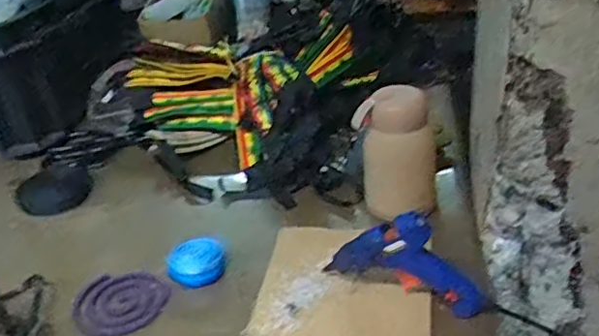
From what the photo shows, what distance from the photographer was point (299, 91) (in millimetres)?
761

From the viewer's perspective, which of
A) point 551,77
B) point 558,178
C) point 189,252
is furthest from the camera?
point 189,252

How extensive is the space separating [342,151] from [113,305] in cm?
31.9

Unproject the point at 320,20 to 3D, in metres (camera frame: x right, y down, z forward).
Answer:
(0.033, -0.226, 0.964)

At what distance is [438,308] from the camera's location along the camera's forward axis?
0.55 metres

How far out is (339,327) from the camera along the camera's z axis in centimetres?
55.2

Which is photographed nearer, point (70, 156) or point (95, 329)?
point (95, 329)

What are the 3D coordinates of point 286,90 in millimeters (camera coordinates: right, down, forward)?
(-15, -92, 747)

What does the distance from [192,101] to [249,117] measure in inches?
5.53

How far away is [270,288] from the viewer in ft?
1.94

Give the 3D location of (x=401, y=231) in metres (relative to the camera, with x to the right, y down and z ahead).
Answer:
(0.085, 0.053, 0.522)

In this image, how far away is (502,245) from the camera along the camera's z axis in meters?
0.60

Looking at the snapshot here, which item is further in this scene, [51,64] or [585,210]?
[51,64]

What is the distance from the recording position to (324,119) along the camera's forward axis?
780 millimetres

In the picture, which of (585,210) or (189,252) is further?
(189,252)

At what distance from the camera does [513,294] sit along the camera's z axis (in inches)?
24.40

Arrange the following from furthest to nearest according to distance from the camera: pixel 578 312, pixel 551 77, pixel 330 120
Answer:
pixel 330 120 → pixel 578 312 → pixel 551 77

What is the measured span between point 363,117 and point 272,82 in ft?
0.57

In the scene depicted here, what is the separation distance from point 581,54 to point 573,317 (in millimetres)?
241

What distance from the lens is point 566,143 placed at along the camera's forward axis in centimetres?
45.6

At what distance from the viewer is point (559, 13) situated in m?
0.40

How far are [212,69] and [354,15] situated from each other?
18.38 inches

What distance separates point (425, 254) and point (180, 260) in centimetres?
24.0
